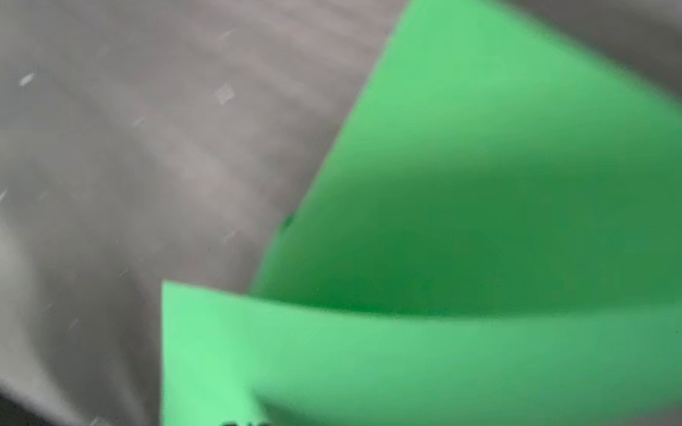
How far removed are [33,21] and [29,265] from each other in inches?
3.83

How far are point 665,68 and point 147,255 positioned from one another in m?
0.137

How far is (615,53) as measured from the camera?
0.088 m

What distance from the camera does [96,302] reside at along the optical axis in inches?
7.08

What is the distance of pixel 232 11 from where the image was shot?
0.129m

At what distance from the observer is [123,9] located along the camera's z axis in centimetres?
15.4

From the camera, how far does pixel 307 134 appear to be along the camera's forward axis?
121mm

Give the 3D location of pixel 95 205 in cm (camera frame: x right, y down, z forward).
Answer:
(-8.8, -0.2, 17.4)

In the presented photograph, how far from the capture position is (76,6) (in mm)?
168

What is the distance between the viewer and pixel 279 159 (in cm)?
12.6

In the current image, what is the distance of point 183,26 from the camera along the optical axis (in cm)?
13.9

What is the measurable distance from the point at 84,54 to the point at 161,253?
0.246ft

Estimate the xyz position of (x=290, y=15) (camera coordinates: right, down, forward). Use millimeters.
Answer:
(-12, -44, 119)

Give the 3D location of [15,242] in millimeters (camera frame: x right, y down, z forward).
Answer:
(-145, 13, 213)

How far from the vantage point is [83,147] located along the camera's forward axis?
0.574ft
